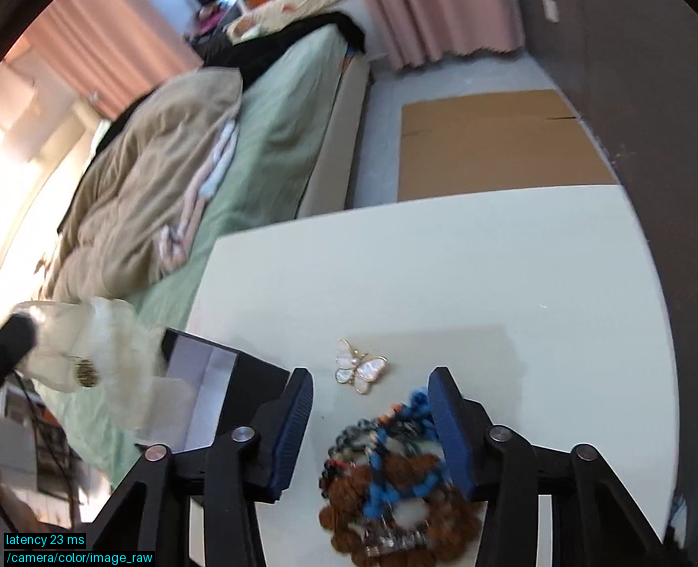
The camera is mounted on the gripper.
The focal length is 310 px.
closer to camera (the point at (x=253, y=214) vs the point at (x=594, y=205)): point at (x=594, y=205)
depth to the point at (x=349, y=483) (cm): 14.4
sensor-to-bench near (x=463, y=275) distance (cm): 20.5
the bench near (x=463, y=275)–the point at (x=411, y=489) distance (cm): 14.5
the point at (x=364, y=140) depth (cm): 109.8
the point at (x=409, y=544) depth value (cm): 12.7
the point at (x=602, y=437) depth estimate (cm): 11.3
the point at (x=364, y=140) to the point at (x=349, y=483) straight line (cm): 116.8
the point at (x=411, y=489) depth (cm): 12.2
